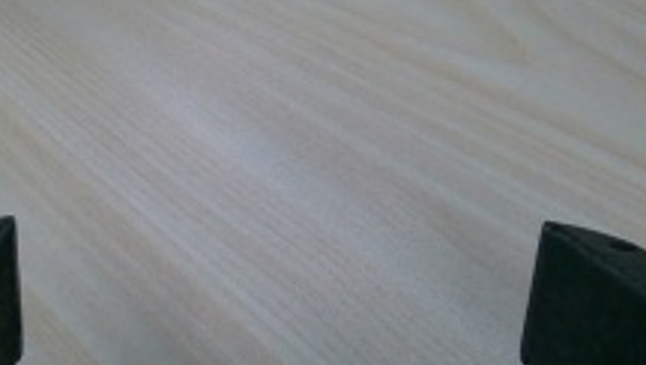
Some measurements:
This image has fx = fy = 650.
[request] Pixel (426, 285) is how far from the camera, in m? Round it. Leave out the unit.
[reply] 0.15
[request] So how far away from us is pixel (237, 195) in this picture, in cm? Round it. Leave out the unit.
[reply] 16
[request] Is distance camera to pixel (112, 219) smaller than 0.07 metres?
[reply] No.
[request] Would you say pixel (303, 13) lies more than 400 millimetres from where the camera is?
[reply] No.
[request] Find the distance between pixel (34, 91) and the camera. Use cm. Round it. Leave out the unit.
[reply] 18
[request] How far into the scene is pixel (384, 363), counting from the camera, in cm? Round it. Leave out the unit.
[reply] 14
